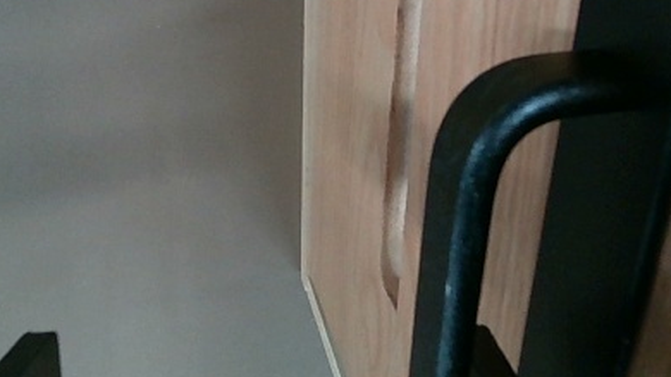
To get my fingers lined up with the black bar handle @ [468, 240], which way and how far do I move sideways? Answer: 4.1 cm to the right
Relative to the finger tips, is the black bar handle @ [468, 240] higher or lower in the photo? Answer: higher
